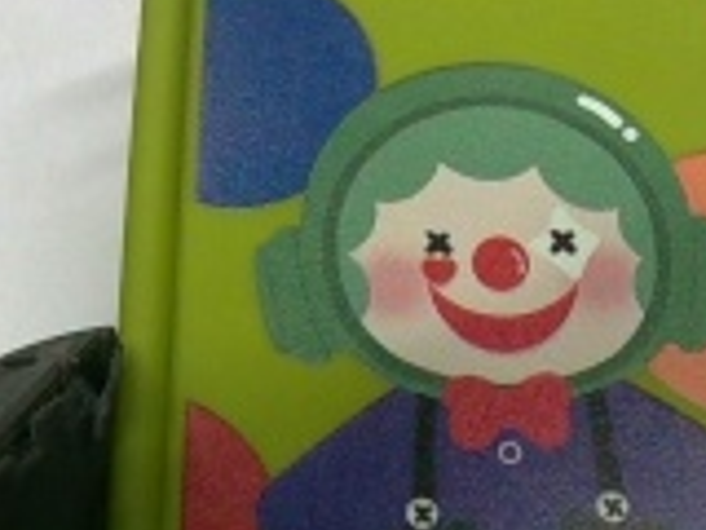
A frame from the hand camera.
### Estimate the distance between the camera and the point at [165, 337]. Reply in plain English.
The range from the camera to the point at [165, 337] is 89mm.

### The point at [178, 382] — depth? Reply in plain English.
From the lens, the point at [178, 382] is about 87mm away.

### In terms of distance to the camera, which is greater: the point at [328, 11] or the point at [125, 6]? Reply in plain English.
Looking at the point at [328, 11] and the point at [125, 6], the one further back is the point at [125, 6].

